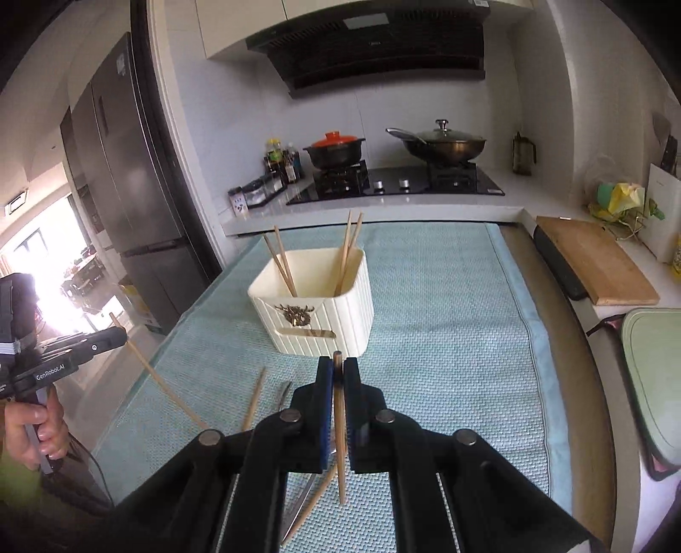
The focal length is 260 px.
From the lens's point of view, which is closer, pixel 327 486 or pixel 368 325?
pixel 327 486

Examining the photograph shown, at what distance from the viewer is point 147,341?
6.225 ft

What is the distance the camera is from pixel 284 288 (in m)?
0.44

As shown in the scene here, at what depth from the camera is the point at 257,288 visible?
38.5 centimetres

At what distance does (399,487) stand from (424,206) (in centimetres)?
72.3

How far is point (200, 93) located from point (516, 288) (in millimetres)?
1171

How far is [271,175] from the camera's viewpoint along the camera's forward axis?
103.4 centimetres

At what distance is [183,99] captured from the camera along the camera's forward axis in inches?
23.98

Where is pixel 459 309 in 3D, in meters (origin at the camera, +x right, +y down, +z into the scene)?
(0.217, 0.027, 0.424)

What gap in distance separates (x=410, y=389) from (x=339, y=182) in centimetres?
82.2

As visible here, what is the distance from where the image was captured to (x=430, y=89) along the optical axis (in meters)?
0.84

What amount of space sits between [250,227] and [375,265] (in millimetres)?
532

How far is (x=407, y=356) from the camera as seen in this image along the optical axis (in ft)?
1.23

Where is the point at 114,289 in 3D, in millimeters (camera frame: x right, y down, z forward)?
(-2661, -55, 2292)

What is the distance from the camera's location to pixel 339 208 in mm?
756

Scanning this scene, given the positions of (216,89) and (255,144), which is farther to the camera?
(255,144)

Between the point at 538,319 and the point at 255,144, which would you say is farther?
the point at 255,144

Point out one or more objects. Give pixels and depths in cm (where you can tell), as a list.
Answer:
- dark fridge [127,191]: 86.3 cm
- doorway [55,255]
